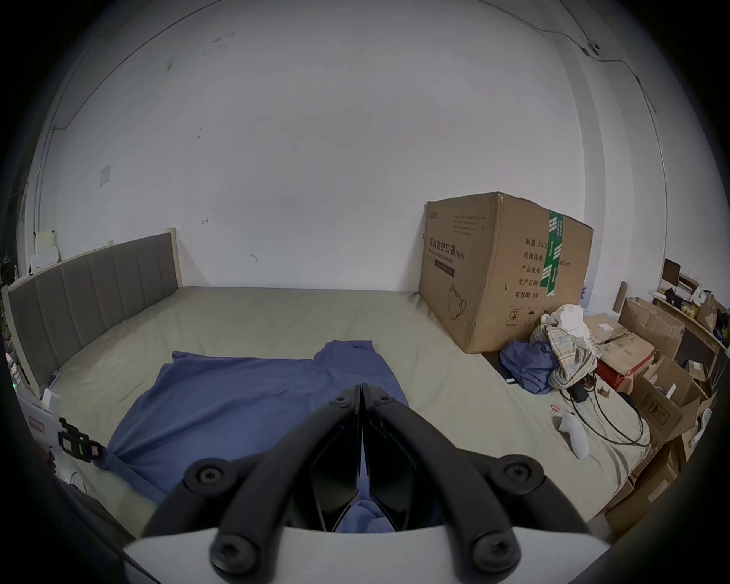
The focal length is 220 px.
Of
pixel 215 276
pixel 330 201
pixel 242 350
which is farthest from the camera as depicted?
pixel 215 276

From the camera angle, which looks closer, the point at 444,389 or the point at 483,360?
the point at 444,389

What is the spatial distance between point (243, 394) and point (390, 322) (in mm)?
559

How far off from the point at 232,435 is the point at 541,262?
915mm

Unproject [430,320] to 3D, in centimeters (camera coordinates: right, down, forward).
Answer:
(26.6, 11.4, 84.7)

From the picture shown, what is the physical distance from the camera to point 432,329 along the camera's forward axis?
0.777 metres

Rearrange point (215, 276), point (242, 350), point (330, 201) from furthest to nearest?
1. point (215, 276)
2. point (330, 201)
3. point (242, 350)

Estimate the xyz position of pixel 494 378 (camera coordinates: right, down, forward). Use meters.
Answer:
(0.361, 0.239, 0.506)

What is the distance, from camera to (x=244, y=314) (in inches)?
31.07

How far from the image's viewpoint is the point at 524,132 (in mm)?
879

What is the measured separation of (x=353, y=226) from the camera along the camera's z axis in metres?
1.075

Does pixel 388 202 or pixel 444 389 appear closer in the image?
pixel 444 389

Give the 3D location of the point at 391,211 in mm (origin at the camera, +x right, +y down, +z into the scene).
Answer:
(134, -419, 1061)

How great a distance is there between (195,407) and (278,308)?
56.2 centimetres

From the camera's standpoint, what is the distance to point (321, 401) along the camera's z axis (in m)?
0.413

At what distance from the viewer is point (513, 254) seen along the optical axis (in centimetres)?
52.1

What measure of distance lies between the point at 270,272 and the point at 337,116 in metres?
0.921

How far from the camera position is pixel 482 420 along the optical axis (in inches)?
14.69

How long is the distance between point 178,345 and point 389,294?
0.958 metres

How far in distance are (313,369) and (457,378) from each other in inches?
14.93

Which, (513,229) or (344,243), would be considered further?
(344,243)

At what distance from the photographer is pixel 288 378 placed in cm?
47.4

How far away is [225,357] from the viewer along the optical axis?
1.710 feet
